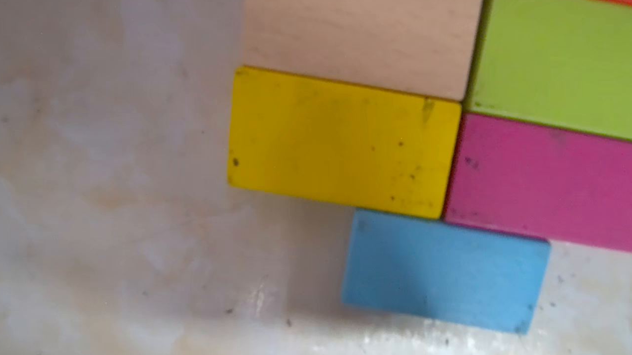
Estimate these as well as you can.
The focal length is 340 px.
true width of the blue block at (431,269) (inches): 1
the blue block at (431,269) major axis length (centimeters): 6
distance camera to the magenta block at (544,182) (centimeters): 9
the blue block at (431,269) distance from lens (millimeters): 99
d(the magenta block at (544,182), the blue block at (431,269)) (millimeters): 38
